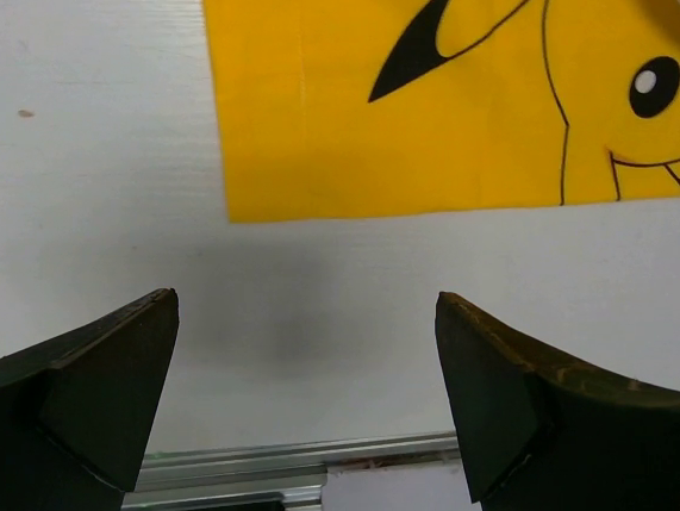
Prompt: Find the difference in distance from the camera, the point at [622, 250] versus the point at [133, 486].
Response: 0.164 m

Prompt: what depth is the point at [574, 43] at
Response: 0.231 m

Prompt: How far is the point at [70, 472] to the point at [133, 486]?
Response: 0.035 m

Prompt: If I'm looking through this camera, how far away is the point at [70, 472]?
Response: 0.087 m

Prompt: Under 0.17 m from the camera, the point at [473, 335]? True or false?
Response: true

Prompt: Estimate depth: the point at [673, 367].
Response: 0.321 m

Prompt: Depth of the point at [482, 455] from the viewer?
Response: 0.107 m

